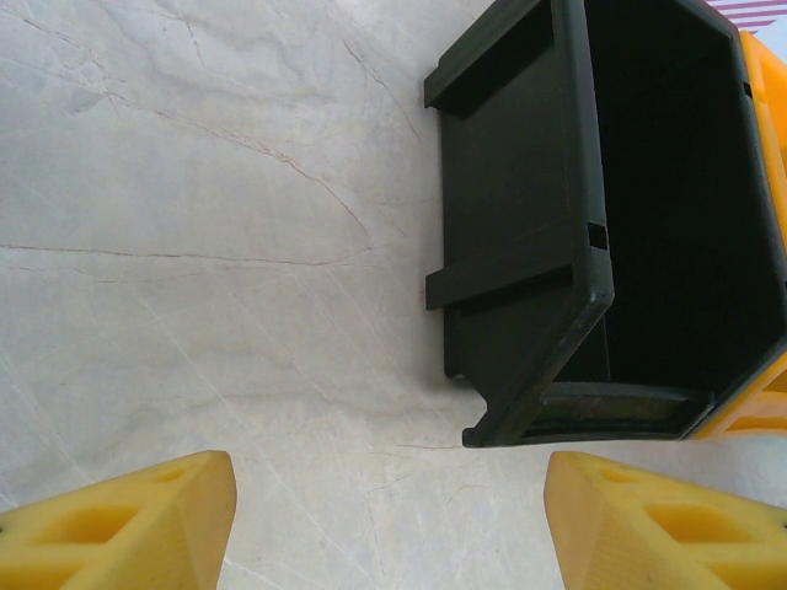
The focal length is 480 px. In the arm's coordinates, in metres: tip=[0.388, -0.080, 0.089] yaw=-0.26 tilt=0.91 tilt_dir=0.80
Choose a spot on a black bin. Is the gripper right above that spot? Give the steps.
Black bin: pixel (517, 210)
Going straight down, the gripper lands at: (270, 467)
Error right in the image: about 0.061 m
Error up in the image: about 0.080 m
Image right, in the arm's axes = (cos(yaw), sin(yaw)) = (cos(-0.26), sin(-0.26)) = (0.966, -0.257)
Image up, in the arm's axes = (-sin(yaw), cos(yaw)) = (0.257, 0.966)
Move = error right * image right + error up * image up = 0.061 * (0.966, -0.257) + 0.080 * (0.257, 0.966) = (0.079, 0.062) m
Goal = tip + move = (0.388, -0.080) + (0.079, 0.062) = (0.467, -0.018) m
Distance to move = sqrt(0.079^2 + 0.062^2) = 0.100 m
Lined up (within 0.02 m)? 0.100 >= 0.02, so no
